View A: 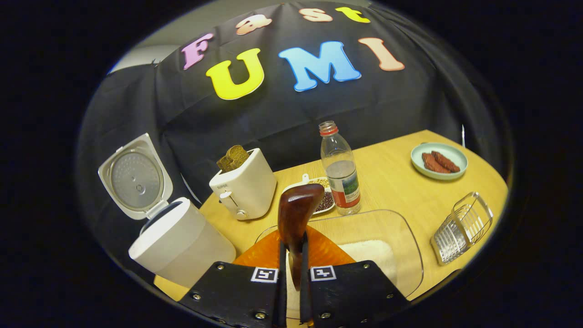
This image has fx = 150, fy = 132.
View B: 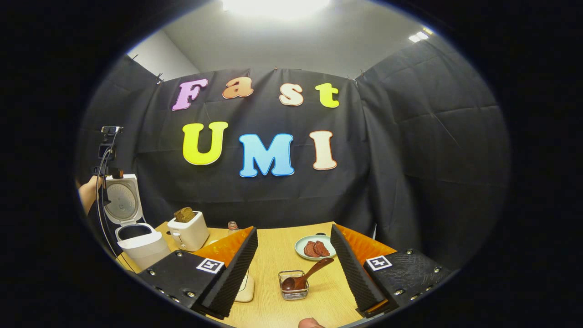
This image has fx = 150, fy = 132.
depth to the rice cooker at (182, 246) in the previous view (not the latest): 157mm
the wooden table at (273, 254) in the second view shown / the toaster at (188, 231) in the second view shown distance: 387mm
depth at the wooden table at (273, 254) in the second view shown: 519mm
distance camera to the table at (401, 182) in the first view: 317mm
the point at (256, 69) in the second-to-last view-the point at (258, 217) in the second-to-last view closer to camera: the point at (258, 217) in the second-to-last view
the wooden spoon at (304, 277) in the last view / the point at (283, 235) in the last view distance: 442mm
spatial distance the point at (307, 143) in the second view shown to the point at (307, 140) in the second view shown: 22mm
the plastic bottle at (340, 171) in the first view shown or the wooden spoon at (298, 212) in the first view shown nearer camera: the wooden spoon
